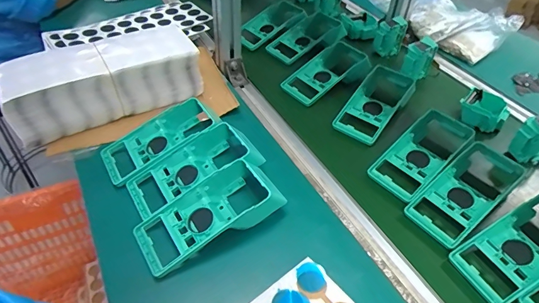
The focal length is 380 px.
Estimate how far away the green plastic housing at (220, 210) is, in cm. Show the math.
Opposite edges: (141, 252), (270, 180)
Actual size ≈ 19.2 cm
Size in pixels = sqrt((270 - 141)^2 + (252 - 180)^2) = 148 px
Distance from the camera = focal length * actual size / size in pixels = 380 * 19.2 / 148 = 49.3 cm
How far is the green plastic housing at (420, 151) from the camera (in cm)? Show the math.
Opposite edges: (385, 189), (458, 120)
Actual size ≈ 15.8 cm
Size in pixels = sqrt((458 - 385)^2 + (189 - 120)^2) = 100 px
Distance from the camera = focal length * actual size / size in pixels = 380 * 15.8 / 100 = 60.0 cm
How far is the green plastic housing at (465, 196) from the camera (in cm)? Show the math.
Opposite edges: (503, 155), (426, 232)
Actual size ≈ 15.8 cm
Size in pixels = sqrt((503 - 426)^2 + (232 - 155)^2) = 109 px
Distance from the camera = focal length * actual size / size in pixels = 380 * 15.8 / 109 = 55.1 cm
